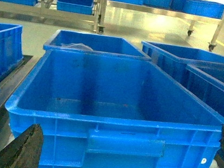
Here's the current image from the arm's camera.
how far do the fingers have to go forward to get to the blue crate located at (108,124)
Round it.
0.14 meters
